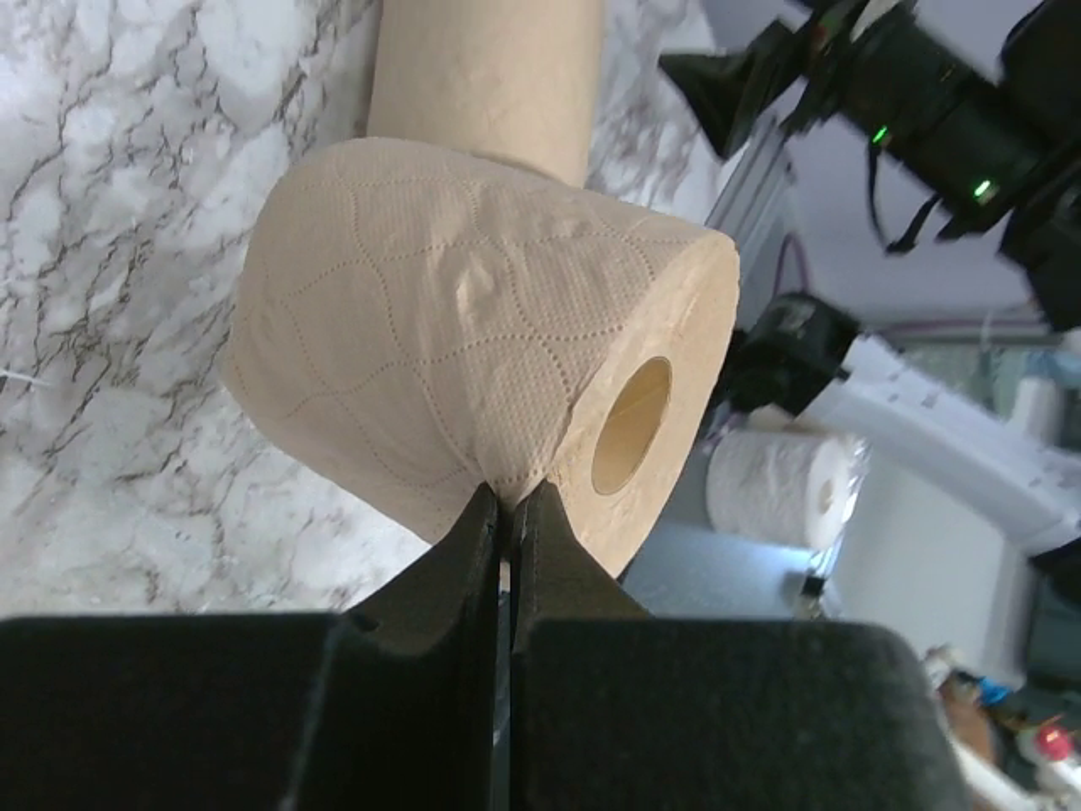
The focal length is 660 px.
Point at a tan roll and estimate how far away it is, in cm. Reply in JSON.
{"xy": [478, 76], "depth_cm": 29.1}
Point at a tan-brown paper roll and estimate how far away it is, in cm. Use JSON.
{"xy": [451, 313], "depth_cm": 13.7}
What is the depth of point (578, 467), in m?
0.146
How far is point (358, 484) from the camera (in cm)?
16.1
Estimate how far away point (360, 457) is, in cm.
15.3
